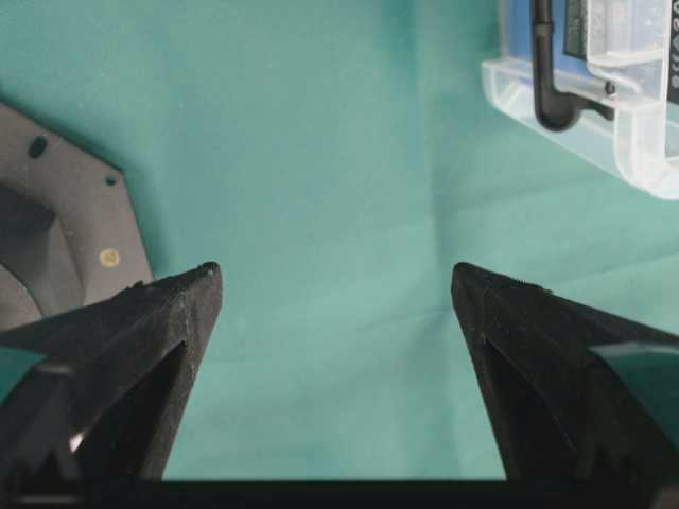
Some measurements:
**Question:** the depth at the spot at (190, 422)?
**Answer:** 46.1 cm

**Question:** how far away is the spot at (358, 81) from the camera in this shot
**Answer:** 39.0 cm

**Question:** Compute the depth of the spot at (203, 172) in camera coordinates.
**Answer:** 39.3 cm

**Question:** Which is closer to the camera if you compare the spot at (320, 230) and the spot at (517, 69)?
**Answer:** The spot at (517, 69)

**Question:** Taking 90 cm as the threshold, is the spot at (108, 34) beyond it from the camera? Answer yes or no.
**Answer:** No

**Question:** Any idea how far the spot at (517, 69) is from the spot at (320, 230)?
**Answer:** 14.8 cm

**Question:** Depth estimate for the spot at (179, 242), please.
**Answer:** 40.7 cm

